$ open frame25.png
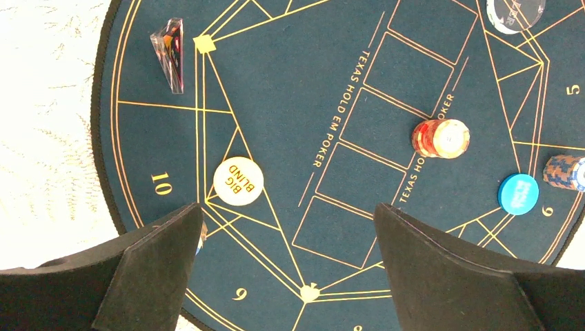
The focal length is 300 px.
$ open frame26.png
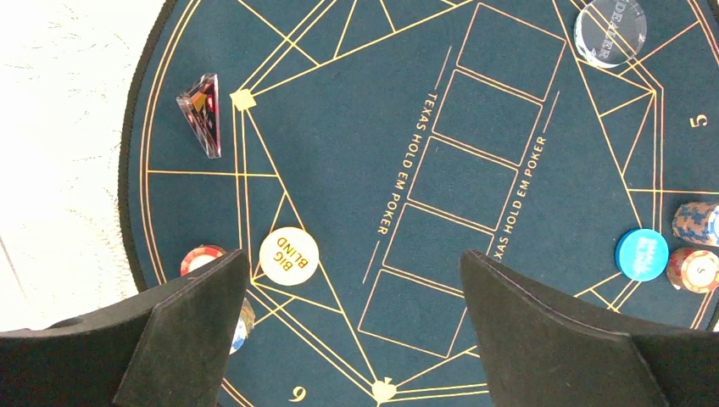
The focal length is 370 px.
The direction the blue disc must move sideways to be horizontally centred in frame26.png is left.
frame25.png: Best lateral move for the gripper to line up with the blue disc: right.
